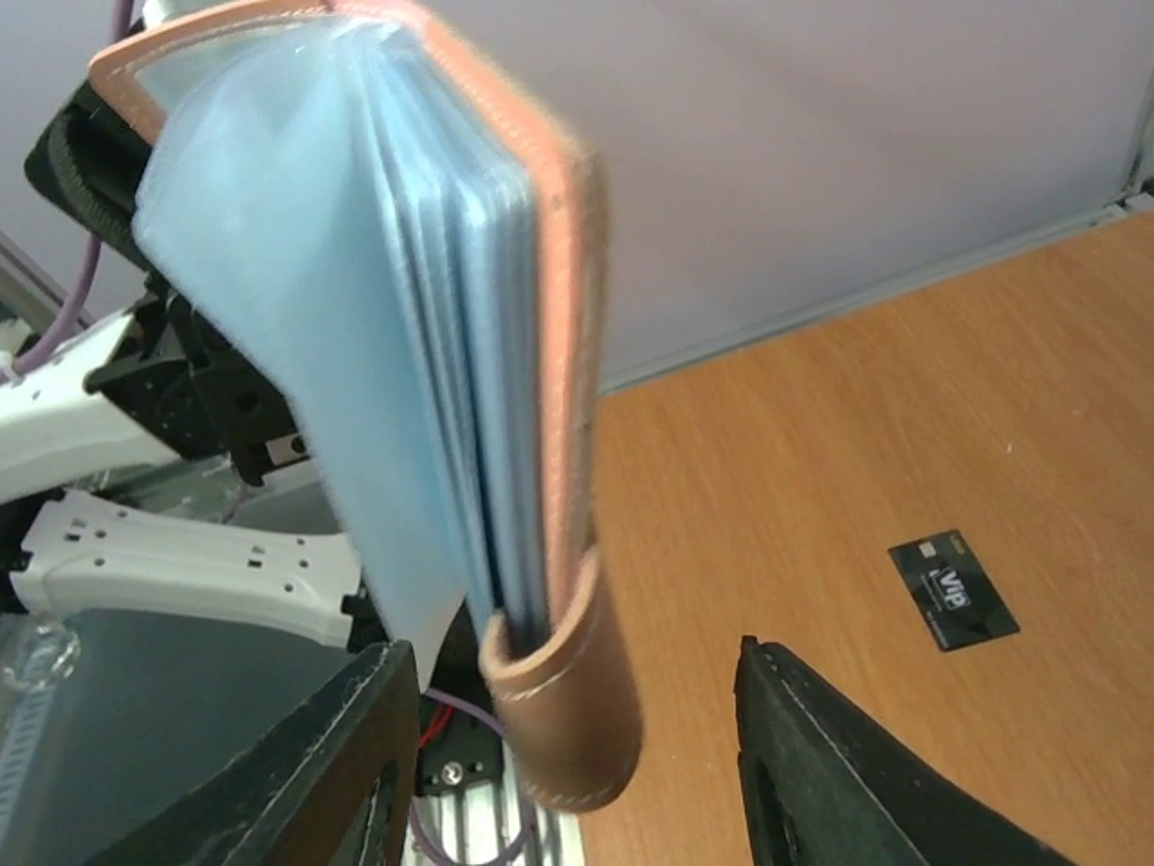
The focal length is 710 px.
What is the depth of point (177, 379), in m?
0.29
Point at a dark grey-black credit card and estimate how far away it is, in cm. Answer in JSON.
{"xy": [952, 590], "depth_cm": 49.7}
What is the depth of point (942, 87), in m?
0.61
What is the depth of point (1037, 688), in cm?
44.3
